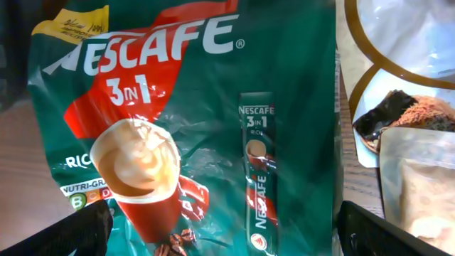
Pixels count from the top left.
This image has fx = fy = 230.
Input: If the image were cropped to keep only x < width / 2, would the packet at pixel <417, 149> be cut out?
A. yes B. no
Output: A.
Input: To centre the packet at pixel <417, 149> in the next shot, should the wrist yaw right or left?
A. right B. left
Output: A.
